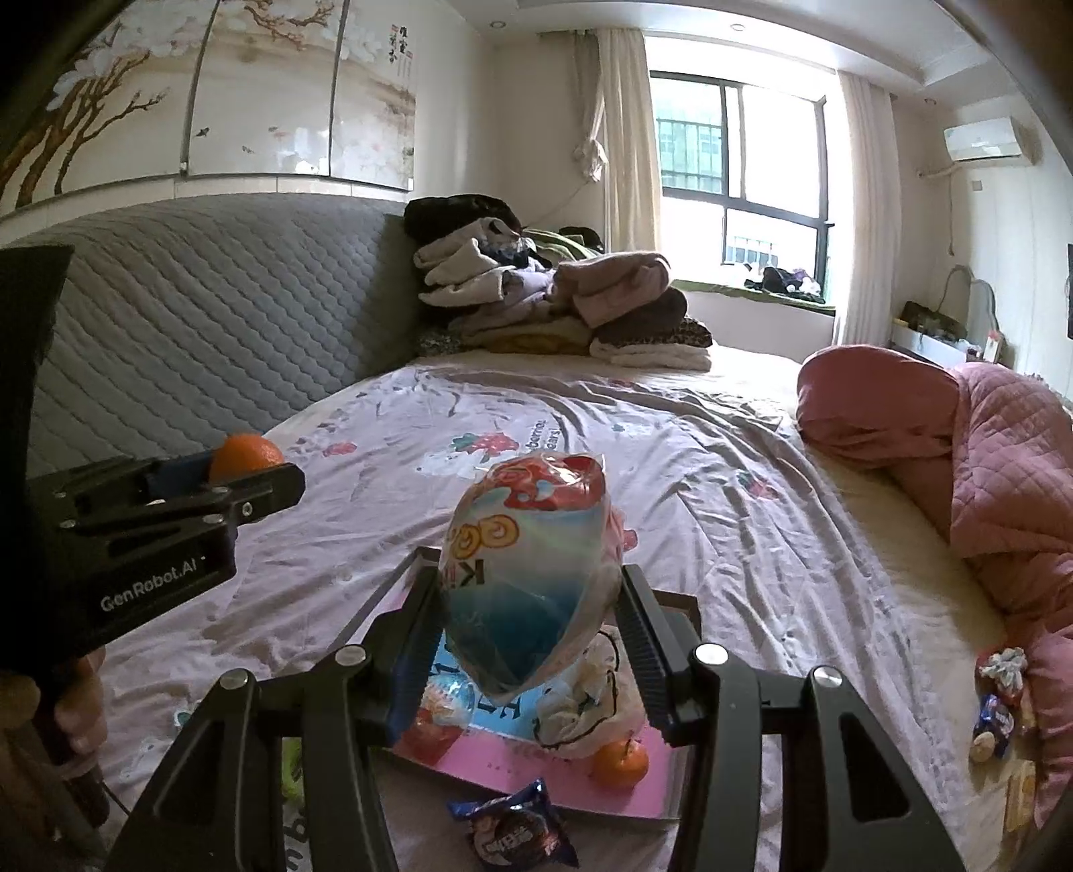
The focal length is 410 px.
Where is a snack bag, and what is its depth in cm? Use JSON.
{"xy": [530, 558], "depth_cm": 8.7}
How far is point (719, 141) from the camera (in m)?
2.28
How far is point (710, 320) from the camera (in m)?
2.48
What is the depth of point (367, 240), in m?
1.09
